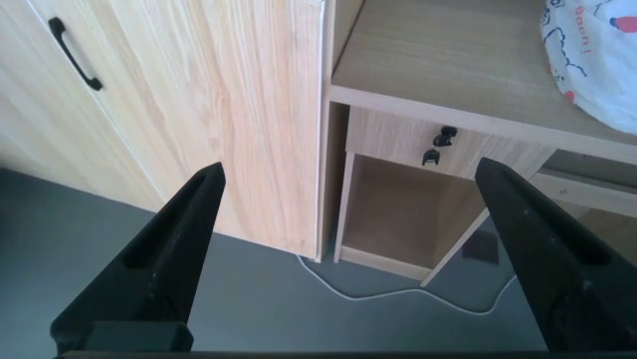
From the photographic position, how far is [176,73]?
52.9cm

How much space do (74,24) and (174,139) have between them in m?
0.24

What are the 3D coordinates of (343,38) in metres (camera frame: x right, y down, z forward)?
(0.038, -0.221, 0.494)

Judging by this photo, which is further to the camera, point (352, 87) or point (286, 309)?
point (286, 309)

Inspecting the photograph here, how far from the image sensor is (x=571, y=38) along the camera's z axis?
0.44 m

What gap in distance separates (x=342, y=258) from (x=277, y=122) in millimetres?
627

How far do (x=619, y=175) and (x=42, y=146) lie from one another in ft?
4.11

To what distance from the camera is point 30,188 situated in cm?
123.8

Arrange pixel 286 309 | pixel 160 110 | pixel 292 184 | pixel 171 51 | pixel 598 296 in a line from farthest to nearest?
pixel 286 309, pixel 292 184, pixel 160 110, pixel 171 51, pixel 598 296

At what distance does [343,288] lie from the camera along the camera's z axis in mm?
1041

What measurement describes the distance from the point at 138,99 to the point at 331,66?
378mm

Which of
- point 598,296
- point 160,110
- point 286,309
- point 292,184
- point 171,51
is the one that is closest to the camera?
point 598,296

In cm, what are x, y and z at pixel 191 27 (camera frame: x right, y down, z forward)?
(-17.4, -21.8, 45.2)

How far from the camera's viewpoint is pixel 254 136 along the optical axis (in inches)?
23.70

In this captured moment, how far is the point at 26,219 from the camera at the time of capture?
1.17 meters

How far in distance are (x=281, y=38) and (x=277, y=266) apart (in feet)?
2.61

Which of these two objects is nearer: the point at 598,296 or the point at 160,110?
the point at 598,296

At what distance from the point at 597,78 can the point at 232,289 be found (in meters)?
0.98

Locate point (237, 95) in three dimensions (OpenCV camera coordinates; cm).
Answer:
(-13.0, -14.6, 53.2)

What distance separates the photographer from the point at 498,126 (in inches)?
17.28

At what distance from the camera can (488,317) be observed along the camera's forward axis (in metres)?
1.00

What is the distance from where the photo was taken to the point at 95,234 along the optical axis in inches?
44.88

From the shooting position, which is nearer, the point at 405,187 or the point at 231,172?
the point at 231,172
